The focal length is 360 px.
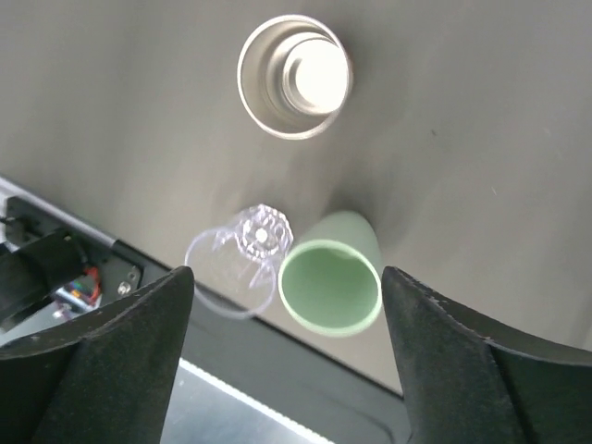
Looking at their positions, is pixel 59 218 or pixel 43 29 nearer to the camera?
pixel 43 29

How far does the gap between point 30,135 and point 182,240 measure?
0.218 meters

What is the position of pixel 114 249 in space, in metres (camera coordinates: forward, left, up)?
(0.440, 0.222, -0.030)

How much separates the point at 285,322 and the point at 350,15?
0.319 metres

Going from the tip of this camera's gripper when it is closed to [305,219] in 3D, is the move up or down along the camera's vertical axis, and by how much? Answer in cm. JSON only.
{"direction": "up", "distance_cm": 2.6}

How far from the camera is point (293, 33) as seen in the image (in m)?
0.262

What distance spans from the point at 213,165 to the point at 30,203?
260 millimetres

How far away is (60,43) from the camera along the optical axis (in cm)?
36.7

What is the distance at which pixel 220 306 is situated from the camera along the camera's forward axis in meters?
0.438

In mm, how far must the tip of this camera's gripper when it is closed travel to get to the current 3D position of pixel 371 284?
169

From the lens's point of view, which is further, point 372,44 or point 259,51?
point 372,44

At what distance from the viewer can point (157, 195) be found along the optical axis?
404 mm

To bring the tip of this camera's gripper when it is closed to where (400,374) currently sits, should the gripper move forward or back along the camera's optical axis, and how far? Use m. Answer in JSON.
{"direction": "back", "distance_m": 0.022}

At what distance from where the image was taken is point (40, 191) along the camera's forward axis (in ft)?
1.468

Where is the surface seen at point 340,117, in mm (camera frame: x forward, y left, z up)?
(323, -40, 96)

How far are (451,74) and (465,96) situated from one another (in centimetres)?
2.1

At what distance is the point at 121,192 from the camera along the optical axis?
0.416 meters

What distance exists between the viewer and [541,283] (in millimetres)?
332

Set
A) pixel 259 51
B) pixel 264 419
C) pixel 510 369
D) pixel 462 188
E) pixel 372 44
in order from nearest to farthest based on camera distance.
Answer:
pixel 510 369 → pixel 259 51 → pixel 372 44 → pixel 462 188 → pixel 264 419

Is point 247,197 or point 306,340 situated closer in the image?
point 247,197

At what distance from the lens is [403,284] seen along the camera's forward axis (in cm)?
12.5

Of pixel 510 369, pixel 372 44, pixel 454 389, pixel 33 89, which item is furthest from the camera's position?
pixel 33 89

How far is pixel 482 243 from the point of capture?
33.2cm

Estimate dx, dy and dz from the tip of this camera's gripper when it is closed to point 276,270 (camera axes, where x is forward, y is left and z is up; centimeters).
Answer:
(25.1, 1.8, -3.0)

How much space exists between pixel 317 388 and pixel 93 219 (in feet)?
1.132

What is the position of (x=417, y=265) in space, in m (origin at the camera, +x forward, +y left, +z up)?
(0.356, -0.120, -0.039)

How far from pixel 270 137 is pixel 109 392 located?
29.2 centimetres
